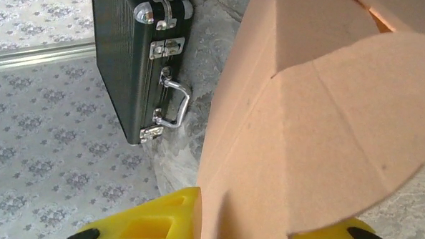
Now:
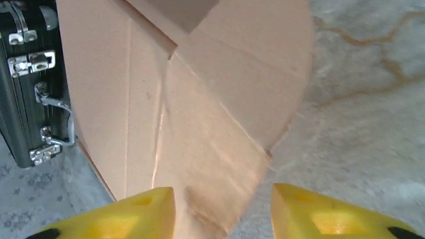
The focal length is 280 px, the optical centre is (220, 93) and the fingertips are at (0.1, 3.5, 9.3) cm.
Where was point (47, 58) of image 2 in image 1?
[178, 44]
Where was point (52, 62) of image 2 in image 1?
[180, 49]
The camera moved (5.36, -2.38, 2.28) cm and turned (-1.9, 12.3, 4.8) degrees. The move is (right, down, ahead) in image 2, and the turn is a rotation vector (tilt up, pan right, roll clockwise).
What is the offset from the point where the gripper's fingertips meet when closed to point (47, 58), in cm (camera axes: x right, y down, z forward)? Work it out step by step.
Same point in image 1: (178, 44)
Lens distortion: small
Corrected for the turn = (178, 44) rotated by (1.9, -12.3, -4.8) degrees = (108, 38)
Disparity in x = 108 - 47 = 61 px
Pixels from centre = 108 - 220 = -112 px
Depth = (focal length × move right - pixels from centre × move ahead) / disparity = (280 × 5.36 - (-112) × 2.28) / 61 = (1500.8 - (-255.36)) / 61 = 1756.16 / 61 = 28.8 cm
Right of the camera ≈ -18.0 cm
Down from the camera ≈ -3.7 cm
From the fingertips = (right, down, depth) - fingertips = (-18.0, -3.7, 28.8) - (0.1, 3.5, 9.3) = (-18.1, -7.2, 19.5) cm
Between the fingers? no
